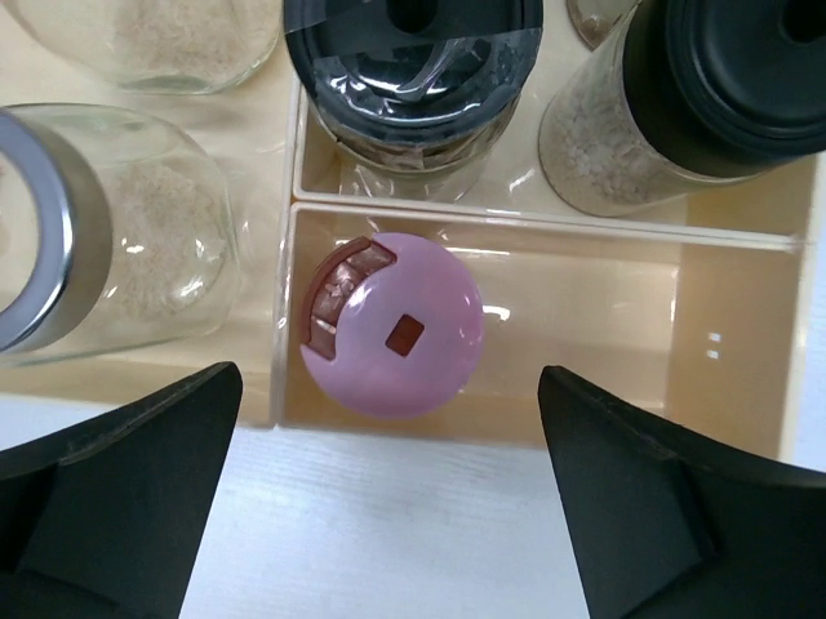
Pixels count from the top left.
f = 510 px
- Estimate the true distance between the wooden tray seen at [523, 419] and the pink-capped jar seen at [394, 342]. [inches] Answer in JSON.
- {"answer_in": 4.1}
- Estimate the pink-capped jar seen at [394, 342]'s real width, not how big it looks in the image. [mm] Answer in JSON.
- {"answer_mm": 45}
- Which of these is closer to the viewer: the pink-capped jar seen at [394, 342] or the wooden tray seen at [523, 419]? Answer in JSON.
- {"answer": "pink-capped jar"}
